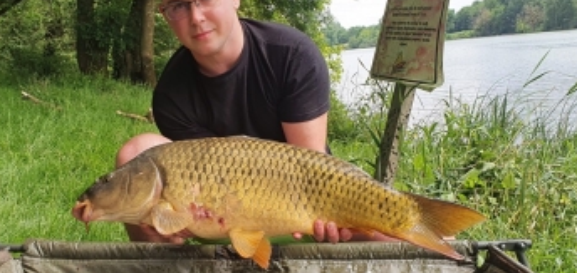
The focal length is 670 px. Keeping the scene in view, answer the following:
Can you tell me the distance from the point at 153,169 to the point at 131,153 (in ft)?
1.33

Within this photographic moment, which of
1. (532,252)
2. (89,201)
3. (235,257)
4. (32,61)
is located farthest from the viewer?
(32,61)

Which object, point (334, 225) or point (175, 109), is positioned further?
point (175, 109)

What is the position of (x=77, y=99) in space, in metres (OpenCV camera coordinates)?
(-1.66, -0.29, 5.17)

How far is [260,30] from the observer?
1.77 m

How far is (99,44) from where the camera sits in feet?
26.8

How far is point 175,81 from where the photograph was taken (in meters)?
1.79

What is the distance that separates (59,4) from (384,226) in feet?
32.9

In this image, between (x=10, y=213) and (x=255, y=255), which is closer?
(x=255, y=255)

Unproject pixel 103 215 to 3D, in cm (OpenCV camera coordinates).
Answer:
(-36, 15, 129)

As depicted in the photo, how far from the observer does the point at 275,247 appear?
159cm

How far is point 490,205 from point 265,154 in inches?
57.1

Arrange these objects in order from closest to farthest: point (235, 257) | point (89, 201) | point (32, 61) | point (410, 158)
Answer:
1. point (89, 201)
2. point (235, 257)
3. point (410, 158)
4. point (32, 61)

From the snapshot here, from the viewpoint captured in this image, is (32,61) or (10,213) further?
(32,61)

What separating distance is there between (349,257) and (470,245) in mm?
283

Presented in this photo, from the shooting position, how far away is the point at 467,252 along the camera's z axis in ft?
5.31

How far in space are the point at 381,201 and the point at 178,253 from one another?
1.74 ft

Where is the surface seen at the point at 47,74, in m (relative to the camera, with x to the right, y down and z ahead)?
(-2.81, -0.73, 7.64)

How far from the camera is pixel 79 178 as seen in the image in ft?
9.01

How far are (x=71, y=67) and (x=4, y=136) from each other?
228 inches

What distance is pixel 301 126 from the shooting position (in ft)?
5.44

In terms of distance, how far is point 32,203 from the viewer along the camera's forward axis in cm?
239

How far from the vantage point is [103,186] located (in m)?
1.29
